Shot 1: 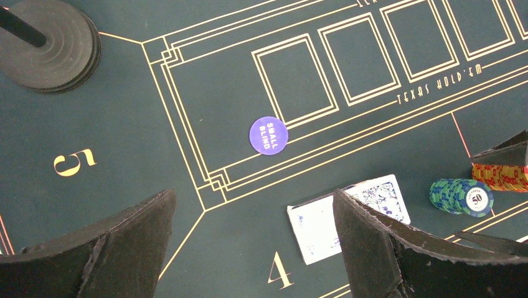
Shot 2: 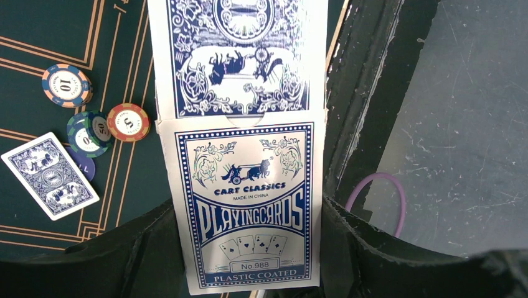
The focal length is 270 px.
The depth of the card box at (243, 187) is 109 mm.
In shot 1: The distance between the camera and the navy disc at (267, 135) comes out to 327 mm.
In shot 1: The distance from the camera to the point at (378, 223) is 94 mm.
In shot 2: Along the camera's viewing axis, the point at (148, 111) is 299 mm out.
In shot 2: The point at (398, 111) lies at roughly 354 mm from the camera.
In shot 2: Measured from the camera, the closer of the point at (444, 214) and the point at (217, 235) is the point at (217, 235).
